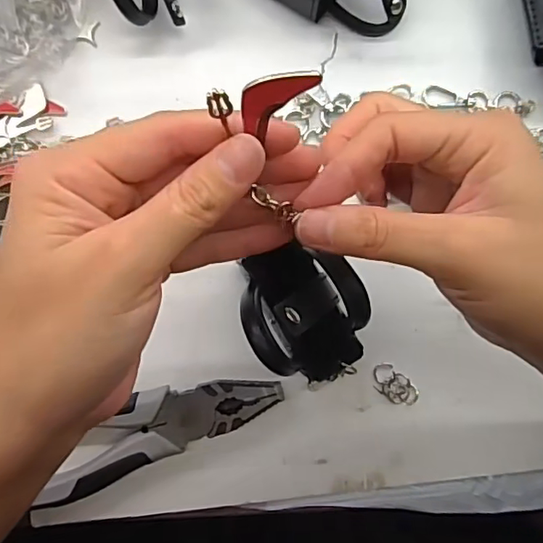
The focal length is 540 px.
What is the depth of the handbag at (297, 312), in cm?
23.0
